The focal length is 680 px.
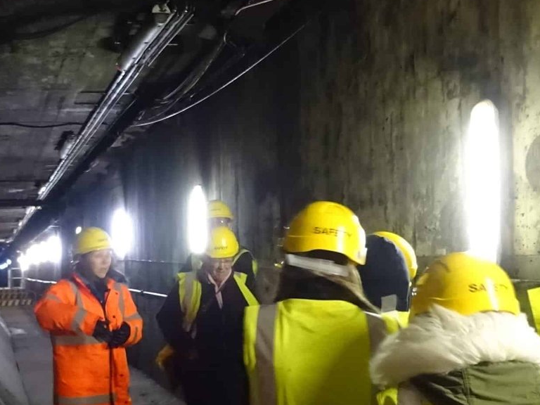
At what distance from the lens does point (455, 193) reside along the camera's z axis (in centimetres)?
477

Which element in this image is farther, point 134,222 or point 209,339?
point 134,222

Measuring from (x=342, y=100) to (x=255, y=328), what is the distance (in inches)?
152

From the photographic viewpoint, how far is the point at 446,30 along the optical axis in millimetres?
4881

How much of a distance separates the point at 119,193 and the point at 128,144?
2.21 m

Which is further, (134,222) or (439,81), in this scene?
(134,222)

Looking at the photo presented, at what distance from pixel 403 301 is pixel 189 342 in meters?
1.45

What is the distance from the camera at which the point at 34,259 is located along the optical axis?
99.8 ft

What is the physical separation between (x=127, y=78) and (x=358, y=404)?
18.2 ft

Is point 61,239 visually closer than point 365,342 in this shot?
No

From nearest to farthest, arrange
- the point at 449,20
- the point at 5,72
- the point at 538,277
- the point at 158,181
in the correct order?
1. the point at 538,277
2. the point at 449,20
3. the point at 5,72
4. the point at 158,181

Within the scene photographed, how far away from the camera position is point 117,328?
4386 mm

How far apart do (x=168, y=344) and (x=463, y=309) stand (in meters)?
2.93

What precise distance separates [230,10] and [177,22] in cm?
47

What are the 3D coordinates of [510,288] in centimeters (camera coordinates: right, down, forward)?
(75, 28, 224)

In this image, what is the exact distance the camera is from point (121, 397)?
4.33 metres

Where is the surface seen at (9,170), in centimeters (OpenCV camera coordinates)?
(-507, -63, 1283)

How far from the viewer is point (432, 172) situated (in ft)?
16.3

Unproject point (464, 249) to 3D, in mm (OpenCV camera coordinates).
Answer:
(1271, 321, 4689)

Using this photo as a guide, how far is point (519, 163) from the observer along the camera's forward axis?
167 inches

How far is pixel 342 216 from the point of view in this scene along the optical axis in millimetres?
2815

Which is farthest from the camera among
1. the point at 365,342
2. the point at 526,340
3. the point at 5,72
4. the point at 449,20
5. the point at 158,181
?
the point at 158,181

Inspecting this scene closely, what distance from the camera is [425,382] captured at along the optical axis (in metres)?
2.01
